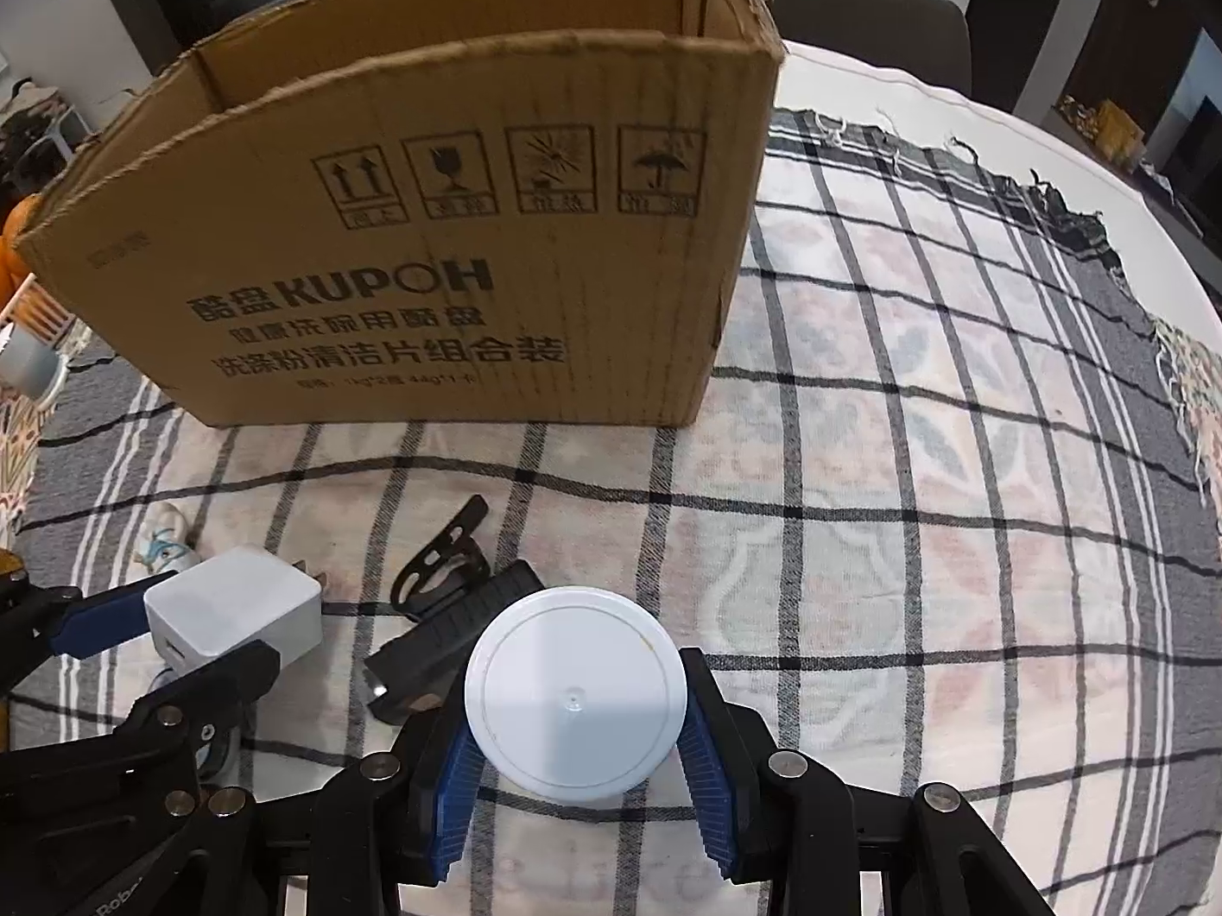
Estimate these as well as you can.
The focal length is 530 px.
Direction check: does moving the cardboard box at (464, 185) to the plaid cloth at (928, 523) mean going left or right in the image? right
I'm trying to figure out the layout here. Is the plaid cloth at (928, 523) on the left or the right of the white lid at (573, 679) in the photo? right
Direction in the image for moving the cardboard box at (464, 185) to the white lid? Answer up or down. down
